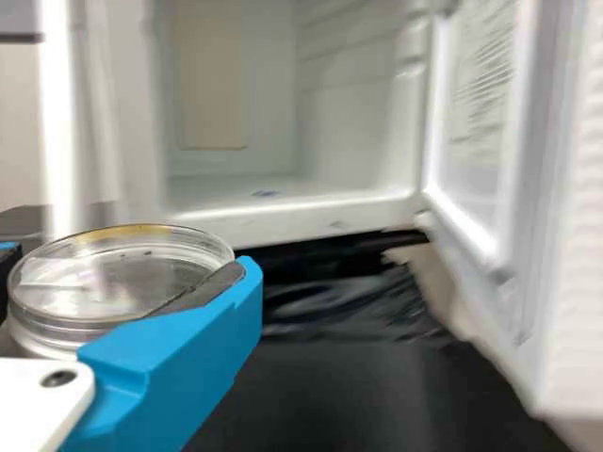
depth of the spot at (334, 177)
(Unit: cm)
59.4 centimetres

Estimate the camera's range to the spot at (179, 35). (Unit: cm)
56.7 centimetres

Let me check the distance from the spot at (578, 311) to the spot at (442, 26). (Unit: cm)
33.9 centimetres

